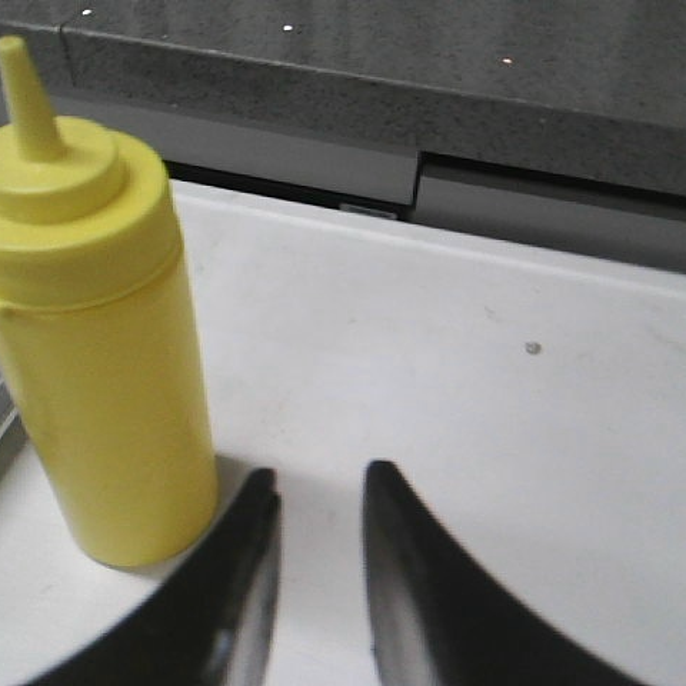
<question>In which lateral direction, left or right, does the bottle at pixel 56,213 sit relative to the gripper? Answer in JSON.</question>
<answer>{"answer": "left"}</answer>
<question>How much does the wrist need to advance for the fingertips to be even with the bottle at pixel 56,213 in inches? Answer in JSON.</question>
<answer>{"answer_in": 2.9}</answer>
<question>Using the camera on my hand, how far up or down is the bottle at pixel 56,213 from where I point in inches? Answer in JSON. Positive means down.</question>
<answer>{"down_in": -1.4}</answer>
